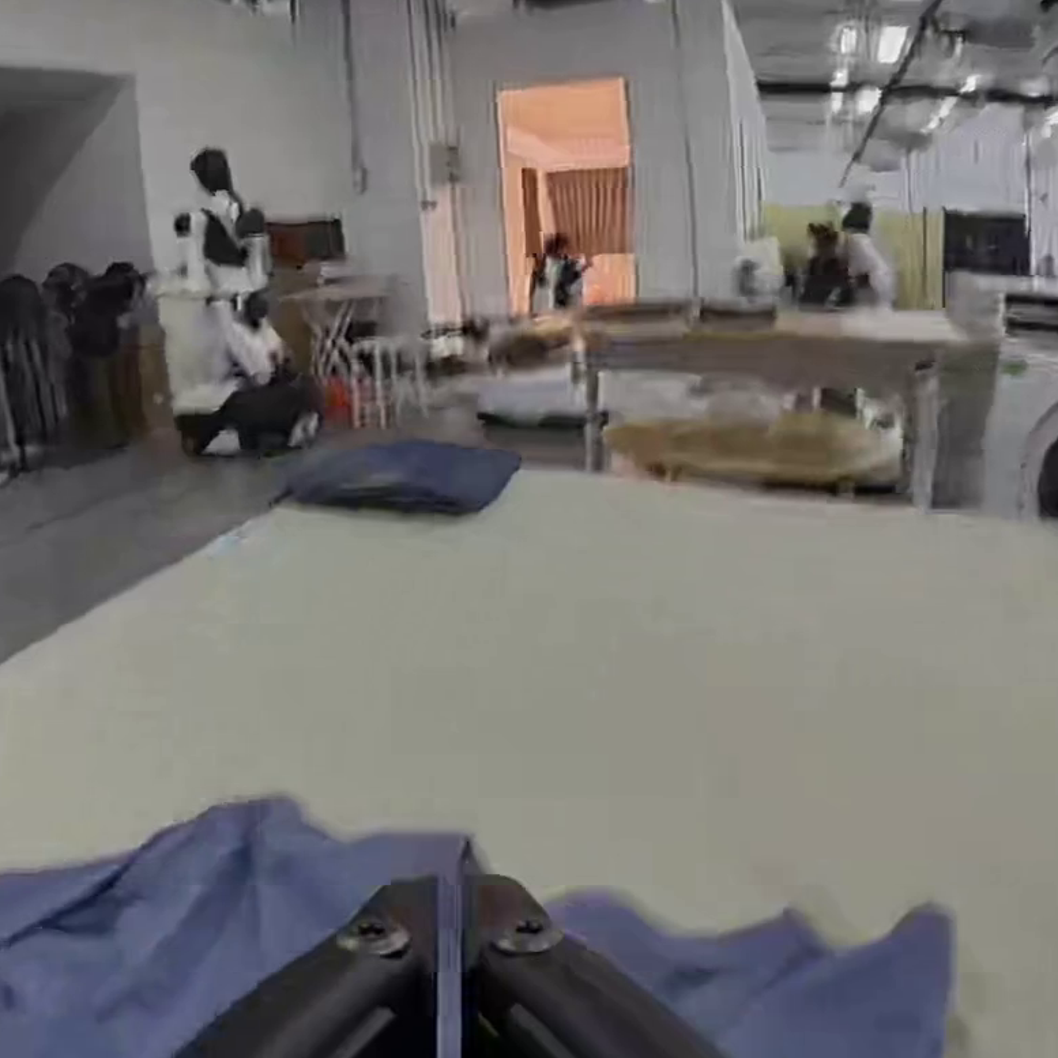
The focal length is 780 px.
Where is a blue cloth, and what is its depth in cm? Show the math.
Pixel: (366, 474)
Edge pixels: (302, 467), (506, 483)
Apparent size = sqrt((506 - 302)**2 + (483 - 467)**2) = 205 px
Real size ~ 28.0 cm
Depth = focal length * real size / apparent size = 780 * 28.0 / 205 = 106.5 cm
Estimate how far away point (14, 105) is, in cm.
412.8
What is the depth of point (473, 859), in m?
0.39
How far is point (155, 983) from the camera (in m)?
0.30
